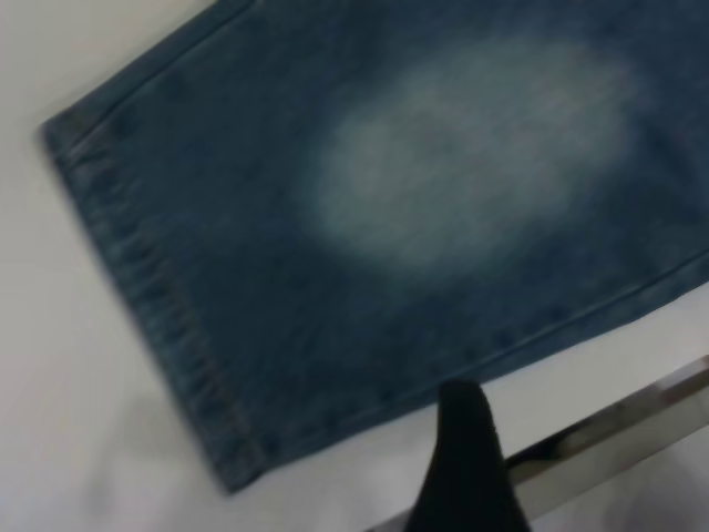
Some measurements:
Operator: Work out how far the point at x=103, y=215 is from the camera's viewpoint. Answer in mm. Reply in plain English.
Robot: The distance from the camera to the point at x=103, y=215 is 252 mm.
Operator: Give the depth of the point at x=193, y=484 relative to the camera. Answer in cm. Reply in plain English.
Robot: The point at x=193, y=484 sits 26.7 cm from the camera.
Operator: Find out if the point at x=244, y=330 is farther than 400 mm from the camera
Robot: No
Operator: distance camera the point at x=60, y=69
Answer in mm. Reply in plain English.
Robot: The point at x=60, y=69 is at a depth of 235 mm.
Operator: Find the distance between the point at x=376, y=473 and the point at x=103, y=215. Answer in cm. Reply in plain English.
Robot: The direct distance between the point at x=376, y=473 and the point at x=103, y=215 works out to 15.1 cm.
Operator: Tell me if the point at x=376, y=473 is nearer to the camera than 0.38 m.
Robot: Yes
